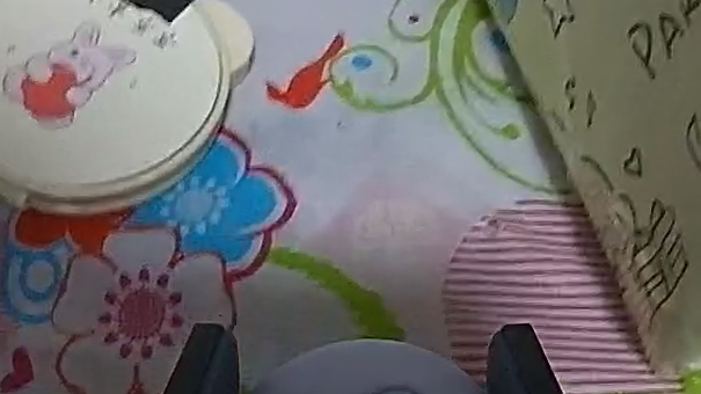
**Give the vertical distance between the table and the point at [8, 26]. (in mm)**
23 mm

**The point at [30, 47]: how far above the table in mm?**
21 mm

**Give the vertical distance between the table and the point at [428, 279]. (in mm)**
0 mm

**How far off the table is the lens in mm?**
135 mm

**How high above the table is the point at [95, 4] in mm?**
20 mm

